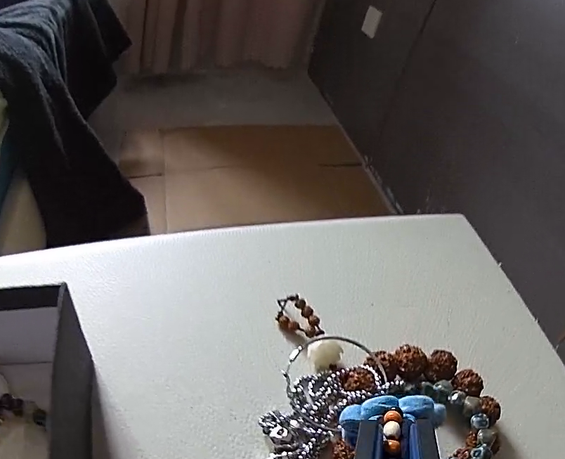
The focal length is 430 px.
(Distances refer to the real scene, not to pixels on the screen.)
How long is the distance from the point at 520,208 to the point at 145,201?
80.3 cm

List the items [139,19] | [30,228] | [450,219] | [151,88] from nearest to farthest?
[450,219], [30,228], [139,19], [151,88]

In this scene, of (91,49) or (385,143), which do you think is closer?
(91,49)

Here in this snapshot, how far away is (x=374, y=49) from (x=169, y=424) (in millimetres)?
1196

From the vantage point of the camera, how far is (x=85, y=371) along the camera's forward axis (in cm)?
18.7

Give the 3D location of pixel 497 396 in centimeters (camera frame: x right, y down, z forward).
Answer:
(12.2, 9.4, 21.2)

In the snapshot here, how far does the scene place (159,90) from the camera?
1436 millimetres

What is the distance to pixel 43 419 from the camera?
17.0 centimetres

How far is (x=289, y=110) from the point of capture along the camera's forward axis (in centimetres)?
142.8

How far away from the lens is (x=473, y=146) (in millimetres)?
794

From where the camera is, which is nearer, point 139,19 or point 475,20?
point 475,20

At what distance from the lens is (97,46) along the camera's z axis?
0.929 m

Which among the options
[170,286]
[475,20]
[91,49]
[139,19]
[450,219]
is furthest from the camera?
[139,19]

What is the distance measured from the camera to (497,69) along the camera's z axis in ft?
2.344

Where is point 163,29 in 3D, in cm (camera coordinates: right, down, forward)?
(-43.4, -68.3, 133.0)

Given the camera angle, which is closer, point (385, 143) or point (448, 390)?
point (448, 390)

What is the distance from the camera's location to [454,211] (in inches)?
33.64

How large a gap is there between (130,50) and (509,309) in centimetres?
146.8

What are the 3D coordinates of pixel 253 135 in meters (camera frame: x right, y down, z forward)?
(-0.094, -0.280, 1.270)

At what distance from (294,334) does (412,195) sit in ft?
2.774

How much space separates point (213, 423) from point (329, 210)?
88.3 centimetres

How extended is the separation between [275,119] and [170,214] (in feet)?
1.785

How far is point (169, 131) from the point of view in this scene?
124.1 cm
